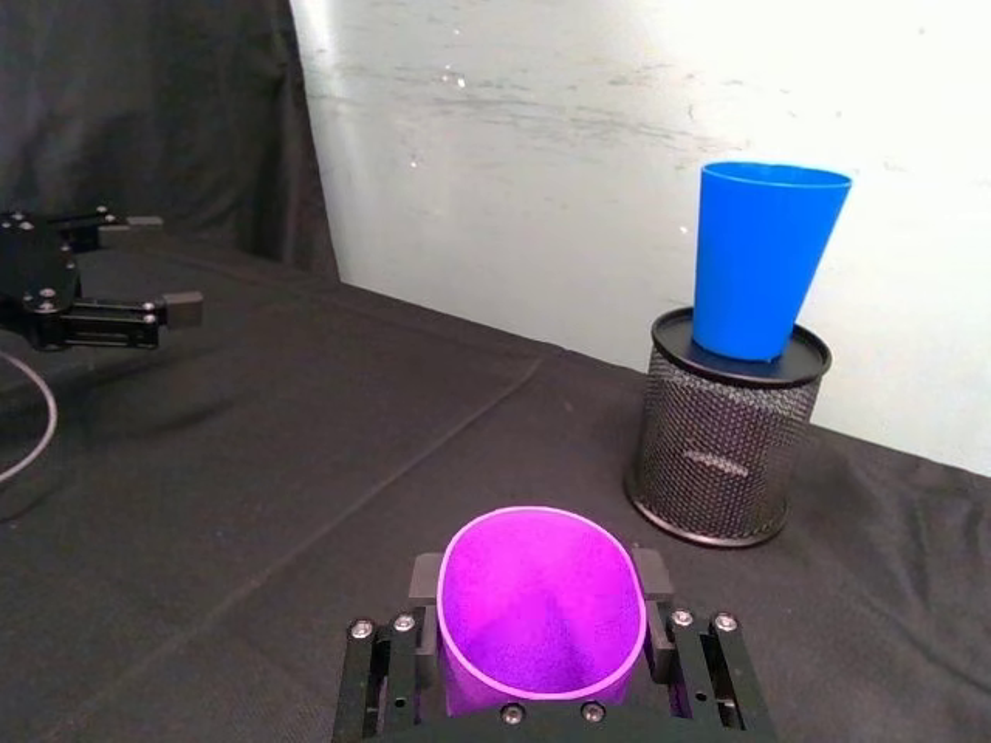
Input: real length of the blue cup at 765,215?
Output: It's about 94 millimetres long.
Input: what is distance between the purple cup at 542,612 and the blue cup at 765,215
Output: 182 millimetres
Input: Which is closer to where the photo was taken from, the purple cup at 542,612 or the blue cup at 765,215?
Output: That would be the purple cup.
